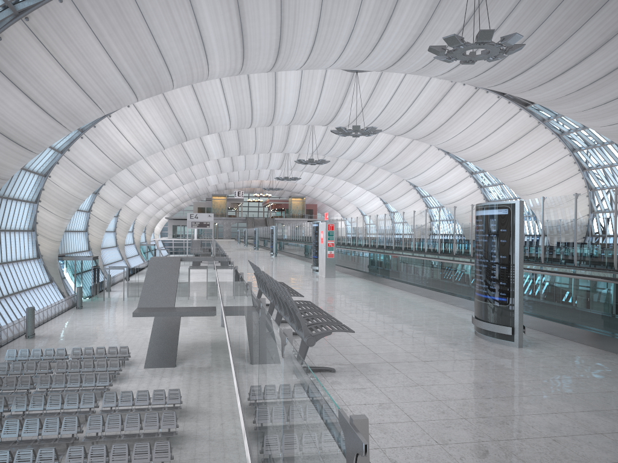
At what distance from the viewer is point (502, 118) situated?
46.6 meters

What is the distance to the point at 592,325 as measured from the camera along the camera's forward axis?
707cm

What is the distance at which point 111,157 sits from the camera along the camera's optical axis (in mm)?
43944

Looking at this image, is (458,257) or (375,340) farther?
(458,257)

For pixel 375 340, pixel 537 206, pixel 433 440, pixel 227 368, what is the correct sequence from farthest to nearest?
pixel 227 368
pixel 537 206
pixel 375 340
pixel 433 440

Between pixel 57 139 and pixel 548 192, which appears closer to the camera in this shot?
pixel 57 139

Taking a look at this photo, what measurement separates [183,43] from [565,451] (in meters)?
26.4

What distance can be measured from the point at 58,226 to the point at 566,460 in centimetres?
4736

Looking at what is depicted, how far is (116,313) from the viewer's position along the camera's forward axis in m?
41.9

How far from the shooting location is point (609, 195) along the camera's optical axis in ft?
29.1

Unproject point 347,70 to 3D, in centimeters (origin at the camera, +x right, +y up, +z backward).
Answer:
(305, 1260, -4192)

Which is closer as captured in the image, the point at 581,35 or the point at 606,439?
the point at 606,439

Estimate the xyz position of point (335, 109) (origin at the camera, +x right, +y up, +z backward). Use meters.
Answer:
(2.30, 10.72, -46.96)

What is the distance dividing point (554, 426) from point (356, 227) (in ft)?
65.6

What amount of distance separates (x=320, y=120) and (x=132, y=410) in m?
36.1

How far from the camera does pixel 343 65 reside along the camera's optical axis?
33450 millimetres

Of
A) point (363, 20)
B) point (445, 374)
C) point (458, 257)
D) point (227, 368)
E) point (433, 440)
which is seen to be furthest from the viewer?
point (363, 20)

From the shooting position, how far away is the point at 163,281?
2755 centimetres

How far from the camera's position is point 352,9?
87.4 feet

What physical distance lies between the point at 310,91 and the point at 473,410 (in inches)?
1644

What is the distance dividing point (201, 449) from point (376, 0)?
21.6 meters

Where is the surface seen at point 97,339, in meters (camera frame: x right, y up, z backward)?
(-12.62, -6.43, -31.94)

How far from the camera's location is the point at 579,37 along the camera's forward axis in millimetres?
28779
